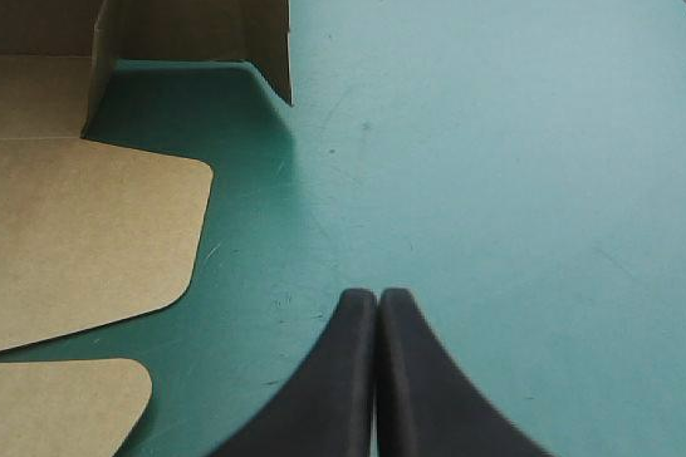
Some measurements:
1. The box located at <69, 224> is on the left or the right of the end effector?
left
